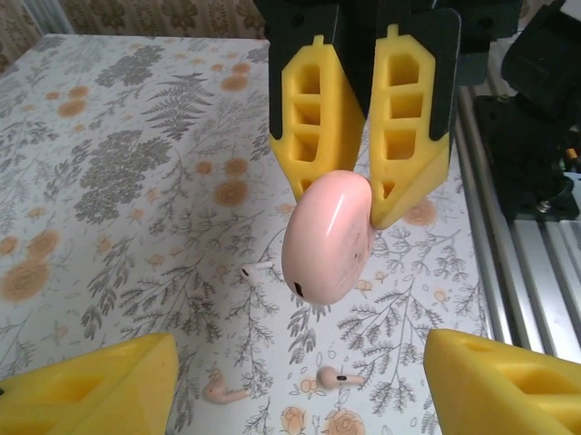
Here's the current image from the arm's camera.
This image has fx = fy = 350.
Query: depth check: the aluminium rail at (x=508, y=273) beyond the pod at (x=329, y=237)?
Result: Yes
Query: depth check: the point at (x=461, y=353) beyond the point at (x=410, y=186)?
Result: No
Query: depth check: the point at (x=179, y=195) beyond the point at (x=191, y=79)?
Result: No
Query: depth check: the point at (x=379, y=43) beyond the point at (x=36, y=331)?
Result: No
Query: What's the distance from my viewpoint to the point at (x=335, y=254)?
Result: I'd say 10.8 centimeters.
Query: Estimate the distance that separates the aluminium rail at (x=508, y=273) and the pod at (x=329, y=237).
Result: Somewhere around 29.7 centimeters.
